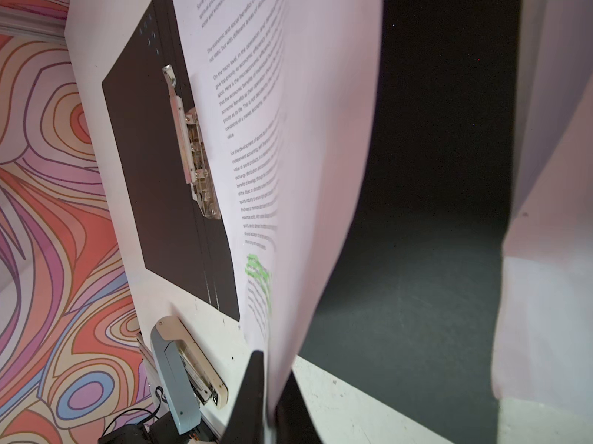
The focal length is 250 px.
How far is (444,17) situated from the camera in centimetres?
10.4

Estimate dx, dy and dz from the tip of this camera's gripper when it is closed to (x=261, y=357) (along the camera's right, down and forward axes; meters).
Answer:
(0.001, -0.006, -0.008)

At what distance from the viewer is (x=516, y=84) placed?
97 mm

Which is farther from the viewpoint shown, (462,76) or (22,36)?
(22,36)

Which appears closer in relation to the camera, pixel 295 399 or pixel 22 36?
pixel 295 399

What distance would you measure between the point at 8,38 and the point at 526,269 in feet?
2.796

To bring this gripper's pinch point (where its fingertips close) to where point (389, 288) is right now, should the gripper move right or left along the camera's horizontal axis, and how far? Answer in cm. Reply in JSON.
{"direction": "right", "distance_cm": 6.3}

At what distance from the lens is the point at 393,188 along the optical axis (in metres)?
0.131

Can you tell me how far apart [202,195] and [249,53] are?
129 mm

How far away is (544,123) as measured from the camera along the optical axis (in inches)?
3.77

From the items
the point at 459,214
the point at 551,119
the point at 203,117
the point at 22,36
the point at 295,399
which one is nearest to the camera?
the point at 295,399

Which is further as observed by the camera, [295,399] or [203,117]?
[203,117]

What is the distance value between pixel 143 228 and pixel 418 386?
420 millimetres

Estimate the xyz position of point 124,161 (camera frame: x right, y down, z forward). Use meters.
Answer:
(-0.290, -0.096, 0.386)

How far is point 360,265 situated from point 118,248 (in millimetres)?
693

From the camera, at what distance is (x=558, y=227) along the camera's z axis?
10.0 centimetres

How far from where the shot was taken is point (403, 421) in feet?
0.524

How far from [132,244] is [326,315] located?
46.3 centimetres

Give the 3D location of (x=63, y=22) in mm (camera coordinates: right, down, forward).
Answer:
(-513, -416, 488)

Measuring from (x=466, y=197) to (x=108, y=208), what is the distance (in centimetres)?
73.9

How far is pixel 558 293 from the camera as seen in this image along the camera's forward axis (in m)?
0.104

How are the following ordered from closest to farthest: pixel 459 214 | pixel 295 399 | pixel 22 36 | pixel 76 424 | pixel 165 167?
pixel 295 399
pixel 459 214
pixel 165 167
pixel 22 36
pixel 76 424

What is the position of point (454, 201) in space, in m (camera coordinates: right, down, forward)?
(0.066, -0.008, 0.116)

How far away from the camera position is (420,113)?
0.381 feet

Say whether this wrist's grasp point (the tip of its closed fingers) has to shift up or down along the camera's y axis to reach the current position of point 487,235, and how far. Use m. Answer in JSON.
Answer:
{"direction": "up", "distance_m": 0.045}

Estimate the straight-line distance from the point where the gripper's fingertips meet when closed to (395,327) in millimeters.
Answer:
86

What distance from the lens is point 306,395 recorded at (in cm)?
21.5
